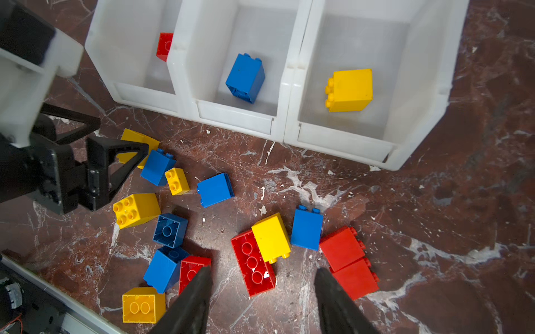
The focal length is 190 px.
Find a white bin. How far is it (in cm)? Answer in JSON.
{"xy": [396, 37], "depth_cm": 22.6}
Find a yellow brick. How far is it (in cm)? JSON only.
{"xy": [143, 303], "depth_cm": 24.0}
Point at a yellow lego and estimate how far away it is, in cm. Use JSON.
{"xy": [350, 86], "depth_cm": 20.0}
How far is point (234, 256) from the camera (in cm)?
24.5
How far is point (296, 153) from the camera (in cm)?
24.1
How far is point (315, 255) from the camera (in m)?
0.23
